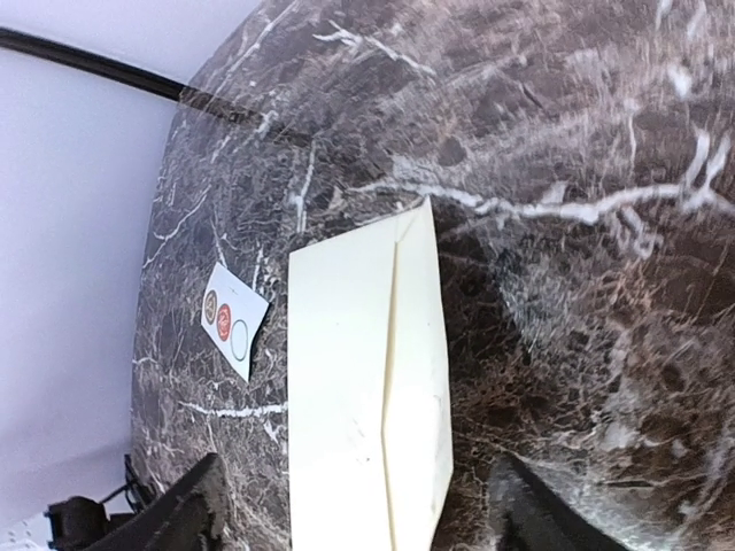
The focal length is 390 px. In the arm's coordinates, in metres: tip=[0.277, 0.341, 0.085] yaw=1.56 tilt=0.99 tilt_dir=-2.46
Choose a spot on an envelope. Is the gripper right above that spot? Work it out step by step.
Envelope: at (369, 370)
Going straight down, the gripper lands at: (490, 435)
Offset right in the picture: about -0.066 m
Offset up in the picture: about 0.030 m
Picture right, in the arm's axes = (cos(yaw), sin(yaw)) = (cos(1.56), sin(1.56)) = (0.011, 1.000)
Picture up, in the arm's axes = (-sin(yaw), cos(yaw)) = (-1.000, 0.011)
Move = offset right * picture right + offset up * picture up = -0.066 * (0.011, 1.000) + 0.030 * (-1.000, 0.011) = (-0.031, -0.066) m
Goal = tip + move = (0.277, 0.341) + (-0.031, -0.066) = (0.246, 0.275) m
Distance to move = sqrt((-0.031)^2 + (-0.066)^2) = 0.073 m
Lined up (within 0.02 m)? 0.073 >= 0.02, so no
